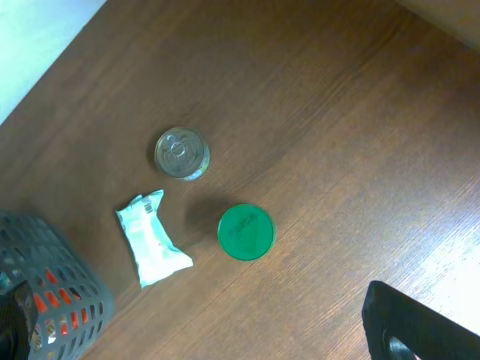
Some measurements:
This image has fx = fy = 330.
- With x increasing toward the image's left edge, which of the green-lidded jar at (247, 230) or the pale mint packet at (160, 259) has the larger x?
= the pale mint packet
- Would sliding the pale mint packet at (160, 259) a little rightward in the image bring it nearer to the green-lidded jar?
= yes
